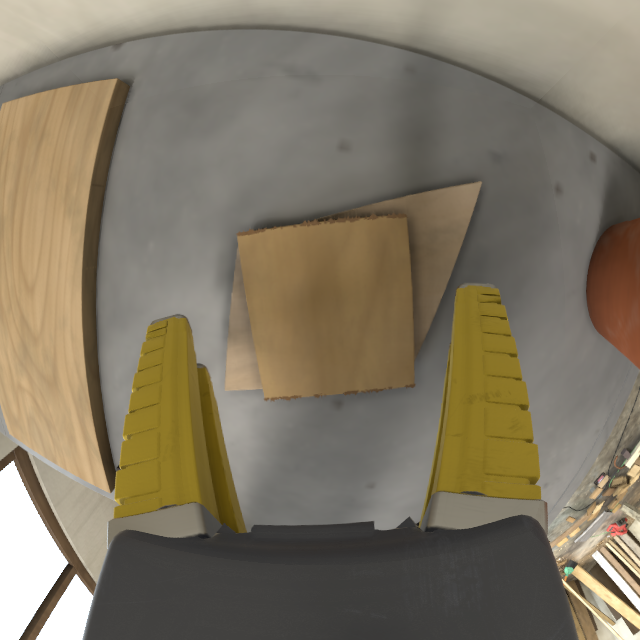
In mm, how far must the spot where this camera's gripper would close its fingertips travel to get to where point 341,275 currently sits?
37

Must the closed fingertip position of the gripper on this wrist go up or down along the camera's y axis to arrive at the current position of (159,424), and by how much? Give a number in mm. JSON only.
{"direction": "down", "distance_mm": 22}

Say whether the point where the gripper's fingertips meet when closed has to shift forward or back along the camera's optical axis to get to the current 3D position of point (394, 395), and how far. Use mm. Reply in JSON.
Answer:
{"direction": "forward", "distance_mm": 60}

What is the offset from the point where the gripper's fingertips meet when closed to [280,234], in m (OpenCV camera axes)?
(-0.022, -0.053, 0.013)

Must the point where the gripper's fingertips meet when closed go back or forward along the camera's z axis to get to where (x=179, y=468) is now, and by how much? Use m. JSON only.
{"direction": "back", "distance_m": 0.081}

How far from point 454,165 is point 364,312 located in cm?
10.9

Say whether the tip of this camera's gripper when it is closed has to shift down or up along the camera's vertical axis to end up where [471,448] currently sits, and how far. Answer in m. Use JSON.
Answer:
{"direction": "down", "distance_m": 0.021}

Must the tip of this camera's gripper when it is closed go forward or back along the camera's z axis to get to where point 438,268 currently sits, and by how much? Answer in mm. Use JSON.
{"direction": "forward", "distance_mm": 28}

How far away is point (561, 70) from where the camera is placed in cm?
10.4

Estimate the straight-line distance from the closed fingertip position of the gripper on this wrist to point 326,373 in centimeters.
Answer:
3.9

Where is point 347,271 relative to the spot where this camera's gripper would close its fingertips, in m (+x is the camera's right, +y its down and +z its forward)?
(0.013, -0.034, 0.016)

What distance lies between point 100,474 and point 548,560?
0.335 meters

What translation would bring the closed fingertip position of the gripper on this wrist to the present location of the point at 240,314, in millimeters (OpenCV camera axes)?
(-50, -11, 39)

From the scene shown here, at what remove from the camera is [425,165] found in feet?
0.547

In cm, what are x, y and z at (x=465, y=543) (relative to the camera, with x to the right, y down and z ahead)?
(2.5, 3.8, 4.0)

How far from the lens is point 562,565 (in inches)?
65.61

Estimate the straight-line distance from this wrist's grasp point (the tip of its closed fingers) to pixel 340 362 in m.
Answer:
0.036

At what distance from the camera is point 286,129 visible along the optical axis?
164 millimetres

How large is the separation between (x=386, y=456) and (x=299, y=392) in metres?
0.096

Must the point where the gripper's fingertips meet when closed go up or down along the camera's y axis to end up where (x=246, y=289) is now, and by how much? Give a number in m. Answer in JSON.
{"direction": "up", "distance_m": 0.025}
